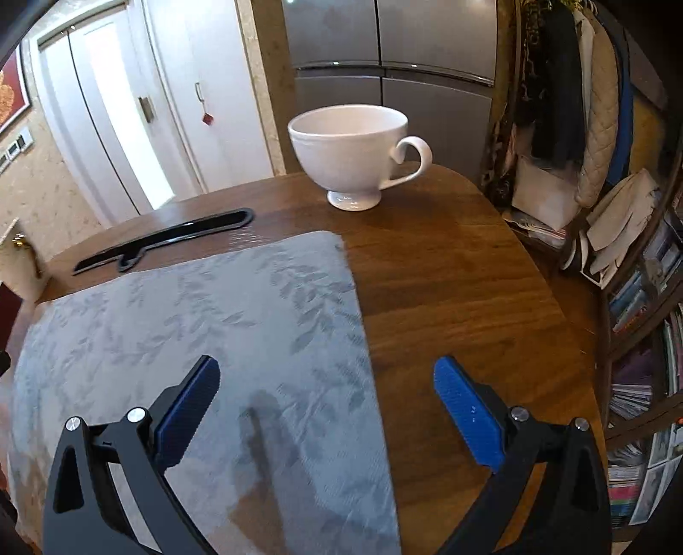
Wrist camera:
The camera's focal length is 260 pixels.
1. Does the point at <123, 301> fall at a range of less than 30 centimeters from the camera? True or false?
true
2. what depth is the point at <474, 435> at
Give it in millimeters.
It's roughly 69 millimeters from the lens.
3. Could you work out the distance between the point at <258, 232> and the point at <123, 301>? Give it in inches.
Best guess: 5.2 inches.
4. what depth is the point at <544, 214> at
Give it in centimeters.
It's roughly 85.8 centimeters from the lens.
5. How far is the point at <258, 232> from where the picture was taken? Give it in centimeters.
19.5 centimeters or so.
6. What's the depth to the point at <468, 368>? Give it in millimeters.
The camera is 118 millimeters from the point at <468, 368>.
